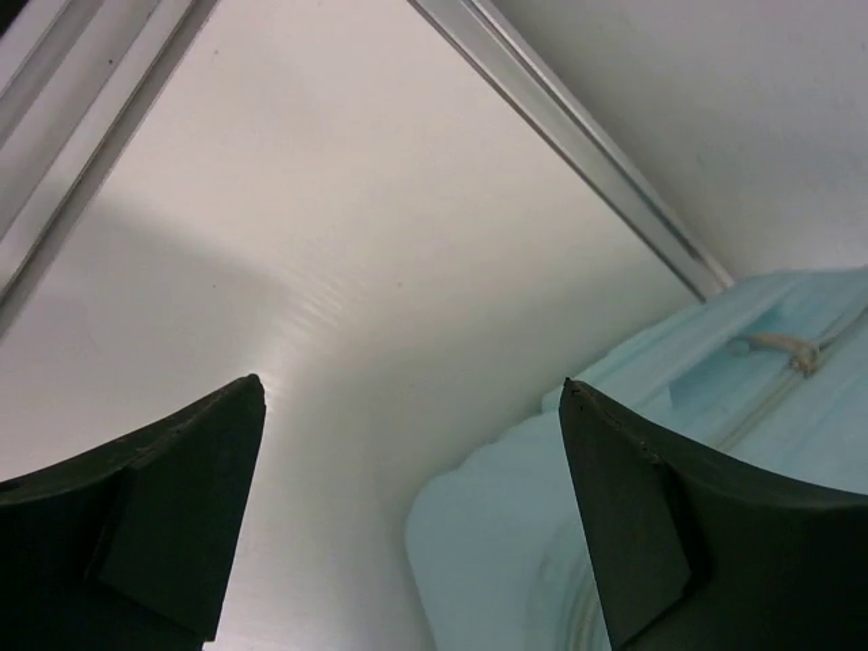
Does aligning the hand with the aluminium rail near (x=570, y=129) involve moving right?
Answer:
Yes.
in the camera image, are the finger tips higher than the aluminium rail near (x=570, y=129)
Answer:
No.
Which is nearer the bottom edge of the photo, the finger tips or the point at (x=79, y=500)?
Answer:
The point at (x=79, y=500) is nearer the bottom of the photo than the finger tips.
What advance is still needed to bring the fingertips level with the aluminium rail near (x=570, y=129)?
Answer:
That'd be 241 millimetres.
